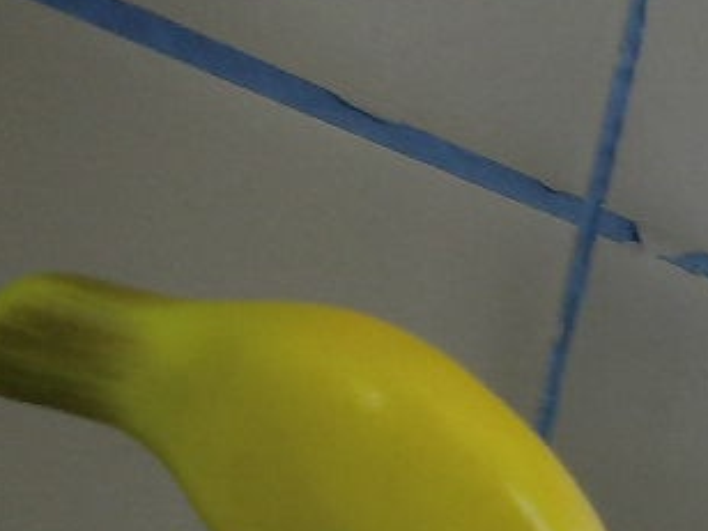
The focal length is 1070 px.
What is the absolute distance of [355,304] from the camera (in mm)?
301

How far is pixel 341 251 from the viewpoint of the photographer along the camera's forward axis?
11.81 inches

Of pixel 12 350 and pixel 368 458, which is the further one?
pixel 12 350

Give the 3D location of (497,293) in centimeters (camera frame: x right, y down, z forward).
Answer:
(4.3, 0.8, 31.8)

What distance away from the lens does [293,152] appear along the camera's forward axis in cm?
29.6

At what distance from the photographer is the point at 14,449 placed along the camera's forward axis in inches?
10.58

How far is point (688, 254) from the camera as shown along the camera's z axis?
1.133 feet

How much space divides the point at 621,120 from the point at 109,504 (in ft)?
0.63

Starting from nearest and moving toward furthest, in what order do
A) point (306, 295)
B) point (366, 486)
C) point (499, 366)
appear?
point (366, 486)
point (306, 295)
point (499, 366)

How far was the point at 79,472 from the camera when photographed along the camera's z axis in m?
0.27

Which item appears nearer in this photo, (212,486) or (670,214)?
(212,486)

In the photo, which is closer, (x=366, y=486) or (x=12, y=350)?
(x=366, y=486)

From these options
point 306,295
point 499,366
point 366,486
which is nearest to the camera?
point 366,486

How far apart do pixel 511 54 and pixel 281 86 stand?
0.243 ft

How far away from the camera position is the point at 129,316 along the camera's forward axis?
0.15 metres

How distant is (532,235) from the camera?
1.060 ft

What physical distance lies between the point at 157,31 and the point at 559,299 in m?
0.14

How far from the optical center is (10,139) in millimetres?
270

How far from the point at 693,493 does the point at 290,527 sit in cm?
25.2

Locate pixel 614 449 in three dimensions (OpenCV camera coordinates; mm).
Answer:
(82, 58, 332)

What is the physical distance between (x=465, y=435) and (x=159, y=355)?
0.135ft

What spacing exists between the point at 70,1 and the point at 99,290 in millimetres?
144

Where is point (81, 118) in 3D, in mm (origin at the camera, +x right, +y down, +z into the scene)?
(-68, -37, 276)
